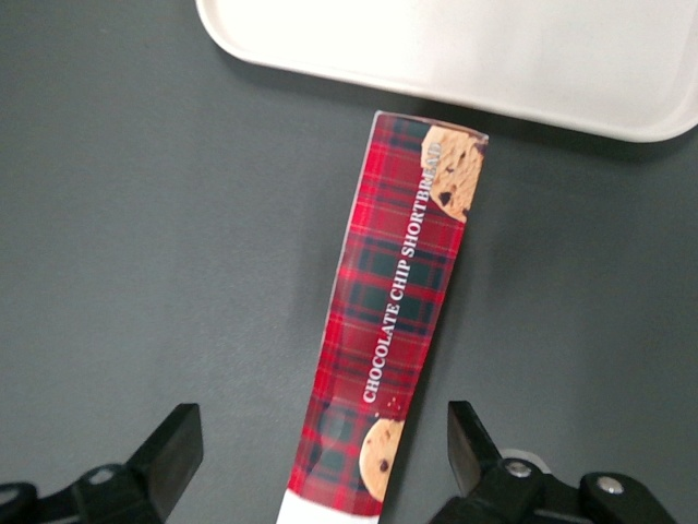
Operator: What is the depth value of point (188, 230)?
Robot: 0.241 metres
Operator: Need depth of the red cookie box located at (396, 328) from the camera.
Robot: 0.149 metres
Operator: How far into the scene is point (251, 415), counting from the camera?
Robot: 0.245 metres
Operator: Can you tell if point (393, 174) is more than 0.2 metres away from the camera?
Robot: no
Operator: Tell me the distance between the red cookie box located at (396, 328) and point (170, 188).
Robot: 0.164 metres
Operator: For this image, determine the depth of point (172, 38).
Robot: 0.233 metres
Operator: camera to point (418, 348) distance pls
Robot: 0.150 metres
Operator: Estimate depth: point (486, 45).
Robot: 0.216 metres
